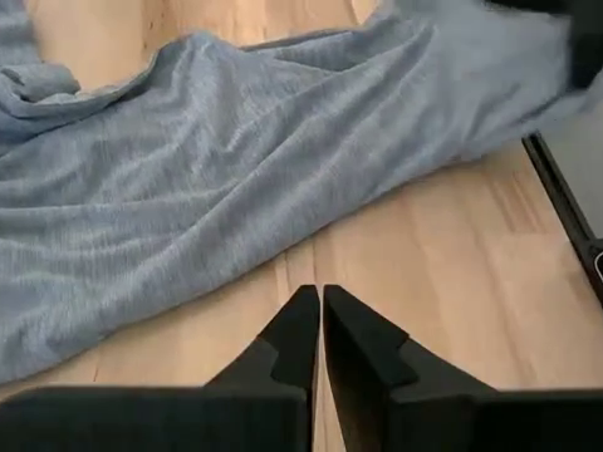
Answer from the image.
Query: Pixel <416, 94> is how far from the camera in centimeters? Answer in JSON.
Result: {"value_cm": 29.2}
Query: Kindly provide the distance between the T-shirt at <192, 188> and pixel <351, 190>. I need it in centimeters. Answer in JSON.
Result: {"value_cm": 10.0}
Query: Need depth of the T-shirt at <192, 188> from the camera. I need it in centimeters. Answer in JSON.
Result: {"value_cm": 25.0}
